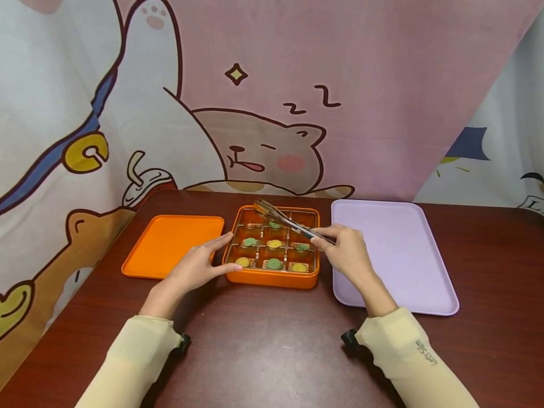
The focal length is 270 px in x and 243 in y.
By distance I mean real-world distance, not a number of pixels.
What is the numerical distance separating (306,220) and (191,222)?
277mm

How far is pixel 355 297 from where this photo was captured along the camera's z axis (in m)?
0.47

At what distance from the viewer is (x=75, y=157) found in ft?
1.61

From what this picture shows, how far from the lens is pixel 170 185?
2.522 ft

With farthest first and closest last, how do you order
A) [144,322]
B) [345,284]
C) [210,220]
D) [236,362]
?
[210,220] > [345,284] > [236,362] > [144,322]

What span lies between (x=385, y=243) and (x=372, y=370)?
0.28 m

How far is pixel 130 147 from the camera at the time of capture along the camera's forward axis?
0.64 m

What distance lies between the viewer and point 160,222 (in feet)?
2.11

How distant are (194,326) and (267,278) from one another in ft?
0.51

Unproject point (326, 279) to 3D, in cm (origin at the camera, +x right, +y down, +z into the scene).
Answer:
(10.7, 16.5, 52.4)

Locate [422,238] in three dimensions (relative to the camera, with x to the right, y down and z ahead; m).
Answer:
(0.333, 0.085, 0.585)

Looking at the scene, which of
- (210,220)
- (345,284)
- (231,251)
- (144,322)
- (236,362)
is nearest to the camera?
(144,322)

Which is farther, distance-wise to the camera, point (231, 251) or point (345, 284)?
point (231, 251)

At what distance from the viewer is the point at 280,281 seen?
49.1 centimetres

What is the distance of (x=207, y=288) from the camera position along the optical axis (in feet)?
1.72

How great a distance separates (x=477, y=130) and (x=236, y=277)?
549 millimetres

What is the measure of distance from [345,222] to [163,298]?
1.415 ft

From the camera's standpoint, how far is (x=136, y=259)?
56.8cm

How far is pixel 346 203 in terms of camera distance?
26.22 inches

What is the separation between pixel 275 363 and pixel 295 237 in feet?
0.90

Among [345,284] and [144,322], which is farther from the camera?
[345,284]

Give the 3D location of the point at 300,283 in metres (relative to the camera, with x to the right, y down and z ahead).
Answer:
(0.052, 0.160, 0.485)
